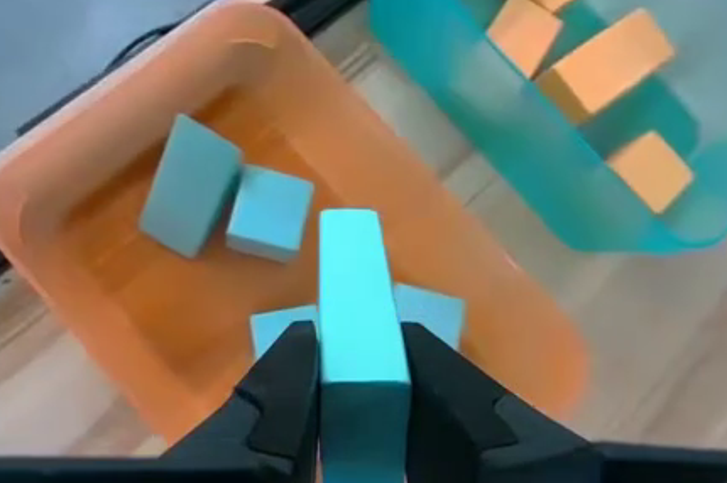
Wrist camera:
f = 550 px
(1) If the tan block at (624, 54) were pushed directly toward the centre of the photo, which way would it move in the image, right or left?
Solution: left
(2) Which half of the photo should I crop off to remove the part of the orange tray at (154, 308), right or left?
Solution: left
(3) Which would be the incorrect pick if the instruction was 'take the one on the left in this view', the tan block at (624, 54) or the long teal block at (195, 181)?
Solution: the tan block
